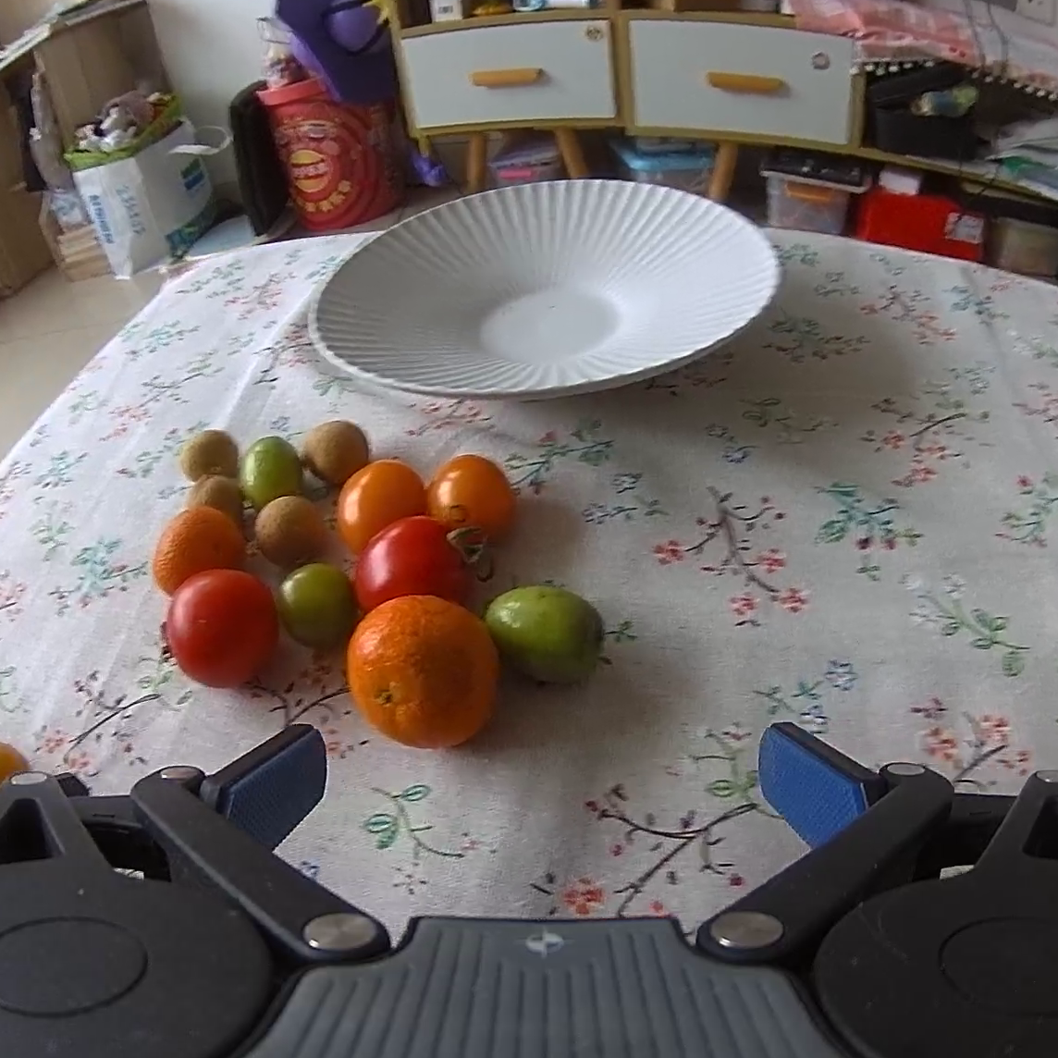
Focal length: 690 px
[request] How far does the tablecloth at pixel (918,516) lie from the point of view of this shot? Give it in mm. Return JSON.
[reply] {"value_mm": 225}
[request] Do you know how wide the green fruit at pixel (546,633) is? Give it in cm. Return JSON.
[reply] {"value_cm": 3.5}
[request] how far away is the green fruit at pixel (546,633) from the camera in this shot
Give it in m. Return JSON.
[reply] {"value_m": 0.184}
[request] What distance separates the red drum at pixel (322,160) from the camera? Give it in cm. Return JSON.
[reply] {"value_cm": 112.9}
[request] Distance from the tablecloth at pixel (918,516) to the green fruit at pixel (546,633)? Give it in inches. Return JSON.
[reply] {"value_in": 5.8}
